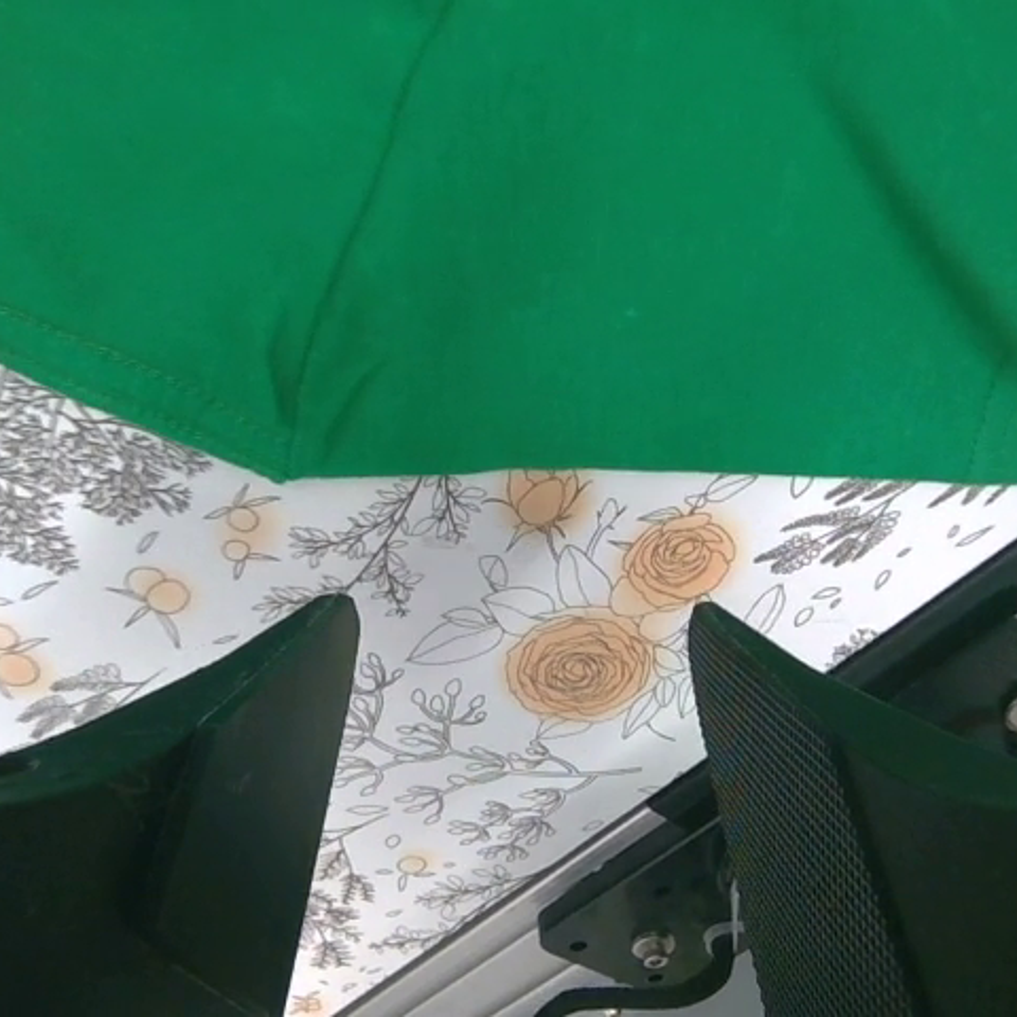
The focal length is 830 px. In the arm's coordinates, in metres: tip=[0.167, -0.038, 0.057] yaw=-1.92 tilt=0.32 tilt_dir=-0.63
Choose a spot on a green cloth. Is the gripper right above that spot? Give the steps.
Green cloth: at (331, 238)
Where the gripper would land: (501, 489)
Offset right in the picture ≈ -0.031 m
Offset up in the picture ≈ 0.058 m
Picture right, in the arm's axes = (cos(yaw), sin(yaw)) = (cos(-1.92), sin(-1.92)) = (-0.342, -0.940)
Picture up, in the arm's axes = (-sin(yaw), cos(yaw)) = (0.940, -0.342)
Move = offset right × picture right + offset up × picture up = -0.031 × (-0.342, -0.940) + 0.058 × (0.940, -0.342) = (0.065, 0.009) m
New position = tip + move = (0.167, -0.038) + (0.065, 0.009) = (0.232, -0.029) m
Length of the move = √(0.065² + 0.009²) = 0.066 m
Lined up (within 0.02 m)? 0.066 ≥ 0.02, so no
